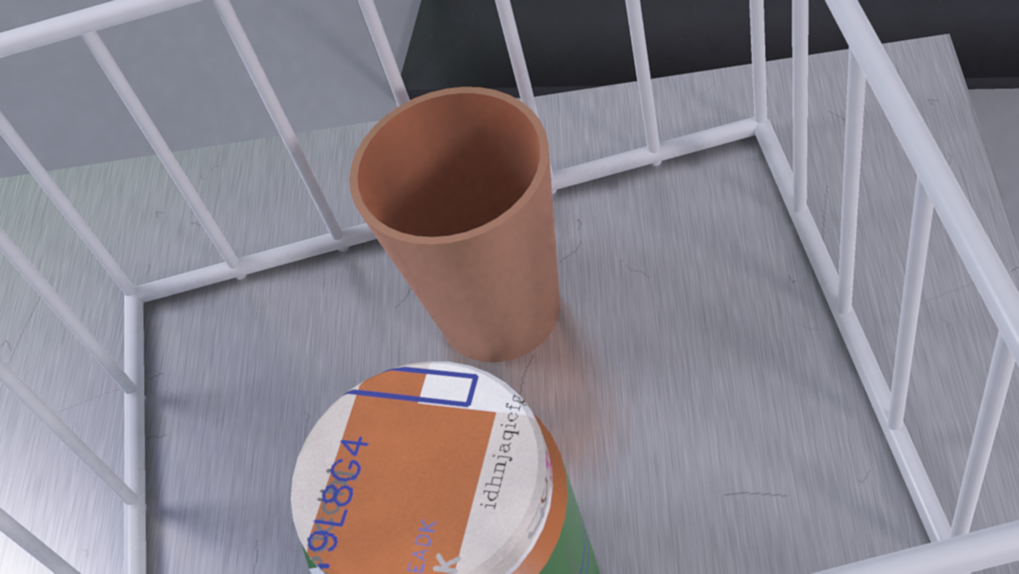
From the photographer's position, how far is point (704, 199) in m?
0.52

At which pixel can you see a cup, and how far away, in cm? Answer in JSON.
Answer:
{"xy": [458, 189], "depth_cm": 48.3}

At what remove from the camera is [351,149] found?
0.57 metres

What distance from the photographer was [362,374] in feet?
1.64

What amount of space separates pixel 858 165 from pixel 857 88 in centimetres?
3.6

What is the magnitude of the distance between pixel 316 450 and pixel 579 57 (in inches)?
45.28

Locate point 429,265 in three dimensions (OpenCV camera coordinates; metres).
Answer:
(-0.028, -0.007, 0.425)

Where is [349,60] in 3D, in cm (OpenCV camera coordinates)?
(-20.2, -28.7, 155.8)

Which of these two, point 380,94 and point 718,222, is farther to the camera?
point 380,94

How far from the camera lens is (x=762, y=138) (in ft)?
1.71

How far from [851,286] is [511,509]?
0.18 meters

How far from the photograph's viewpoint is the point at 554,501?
0.36 metres

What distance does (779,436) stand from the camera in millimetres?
449

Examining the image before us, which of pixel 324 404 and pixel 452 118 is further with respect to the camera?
pixel 324 404

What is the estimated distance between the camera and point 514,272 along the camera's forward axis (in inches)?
17.22

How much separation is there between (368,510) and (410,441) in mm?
24

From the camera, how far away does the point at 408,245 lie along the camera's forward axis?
1.363 ft

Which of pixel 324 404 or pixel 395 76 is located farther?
pixel 324 404
